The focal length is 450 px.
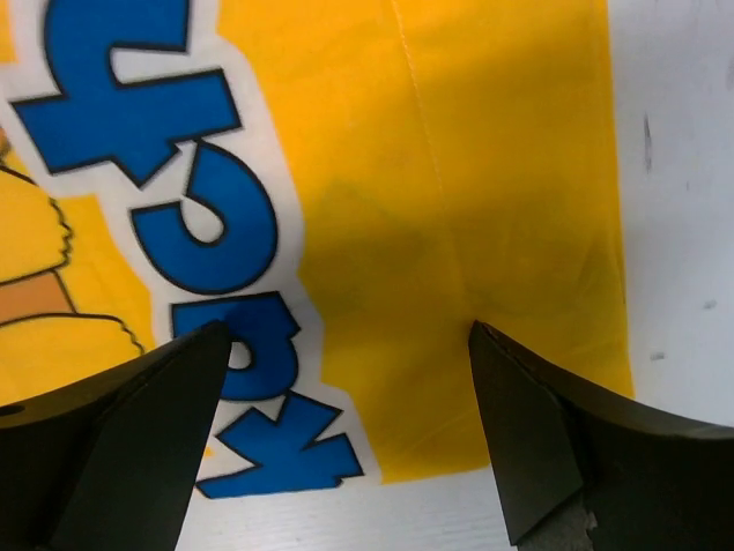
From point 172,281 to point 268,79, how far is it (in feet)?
0.241

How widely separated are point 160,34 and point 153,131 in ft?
0.086

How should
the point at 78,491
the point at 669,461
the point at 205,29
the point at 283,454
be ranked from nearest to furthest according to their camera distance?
the point at 669,461
the point at 78,491
the point at 205,29
the point at 283,454

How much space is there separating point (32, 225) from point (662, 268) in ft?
0.660

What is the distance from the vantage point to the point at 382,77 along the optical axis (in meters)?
0.121

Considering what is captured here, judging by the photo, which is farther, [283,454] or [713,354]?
[283,454]

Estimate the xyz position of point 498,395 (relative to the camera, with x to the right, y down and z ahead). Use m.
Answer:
(0.035, 0.032, 0.118)

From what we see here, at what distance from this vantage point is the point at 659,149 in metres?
0.121

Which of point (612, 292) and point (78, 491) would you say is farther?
point (612, 292)

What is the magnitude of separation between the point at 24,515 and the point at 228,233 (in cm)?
9.3

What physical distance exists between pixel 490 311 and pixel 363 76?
0.263 ft

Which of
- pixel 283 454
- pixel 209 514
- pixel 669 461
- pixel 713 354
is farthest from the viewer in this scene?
pixel 209 514

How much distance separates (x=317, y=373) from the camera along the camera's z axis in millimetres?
162

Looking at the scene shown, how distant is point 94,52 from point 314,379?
0.121m

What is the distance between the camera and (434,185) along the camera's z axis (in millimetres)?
131

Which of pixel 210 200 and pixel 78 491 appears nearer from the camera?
pixel 78 491

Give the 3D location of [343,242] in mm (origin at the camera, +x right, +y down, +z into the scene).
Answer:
(-7, -10, 141)

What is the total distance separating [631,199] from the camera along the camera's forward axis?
127 millimetres

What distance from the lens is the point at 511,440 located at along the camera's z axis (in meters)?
0.108

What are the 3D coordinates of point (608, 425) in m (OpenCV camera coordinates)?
(0.037, 0.023, 0.069)

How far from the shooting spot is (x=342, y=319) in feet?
0.498

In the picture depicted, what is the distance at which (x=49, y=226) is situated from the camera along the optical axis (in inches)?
5.88

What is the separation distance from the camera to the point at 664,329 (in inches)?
5.58
